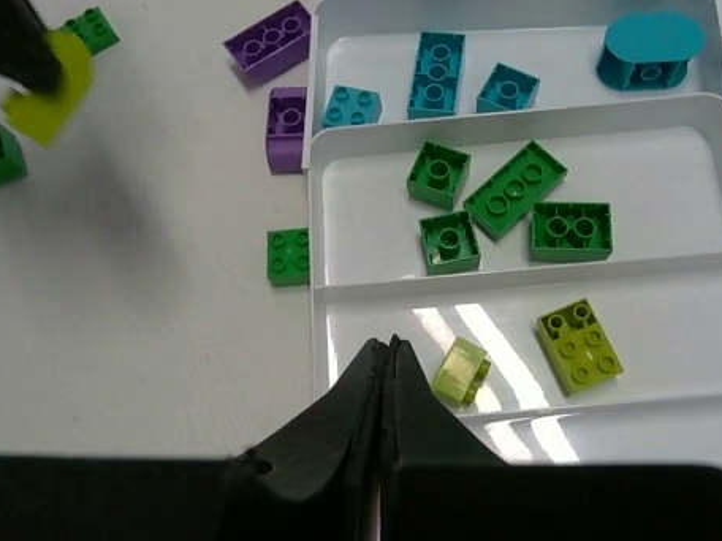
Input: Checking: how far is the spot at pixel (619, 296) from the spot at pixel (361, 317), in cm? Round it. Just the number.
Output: 16
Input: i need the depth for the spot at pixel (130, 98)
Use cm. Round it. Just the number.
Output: 47
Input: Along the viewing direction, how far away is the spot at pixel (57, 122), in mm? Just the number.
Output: 287
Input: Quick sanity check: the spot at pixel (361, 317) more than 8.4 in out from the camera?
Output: Yes.
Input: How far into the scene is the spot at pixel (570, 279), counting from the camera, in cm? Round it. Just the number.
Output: 37
